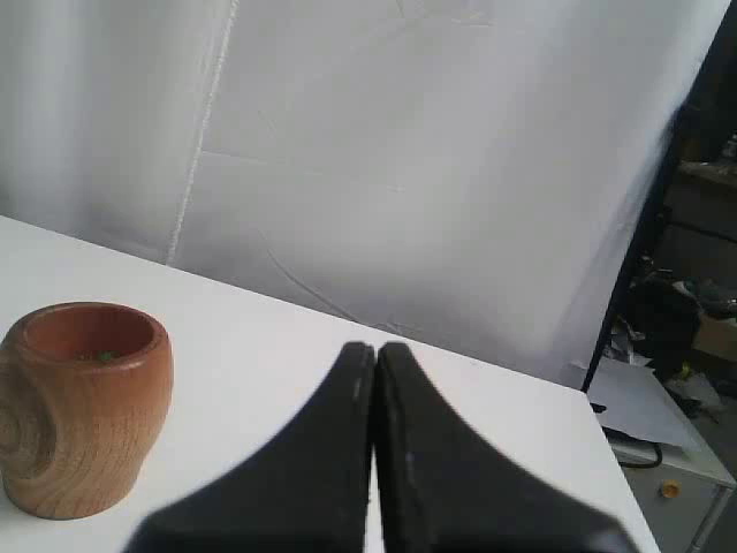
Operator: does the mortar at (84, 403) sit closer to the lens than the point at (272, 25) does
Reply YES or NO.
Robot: YES
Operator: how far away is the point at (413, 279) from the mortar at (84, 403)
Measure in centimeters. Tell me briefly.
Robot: The Euclidean distance from the mortar at (84, 403) to the point at (413, 279) measures 53 cm.
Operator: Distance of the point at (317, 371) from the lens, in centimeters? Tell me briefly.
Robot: The distance from the camera to the point at (317, 371) is 59 cm.
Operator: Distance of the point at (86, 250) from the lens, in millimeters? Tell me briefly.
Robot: In this image, the depth of the point at (86, 250) is roughly 709 mm.
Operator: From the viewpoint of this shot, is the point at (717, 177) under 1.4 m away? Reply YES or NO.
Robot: NO
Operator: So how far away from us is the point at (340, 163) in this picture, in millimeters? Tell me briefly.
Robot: The point at (340, 163) appears at a camera distance of 782 mm.
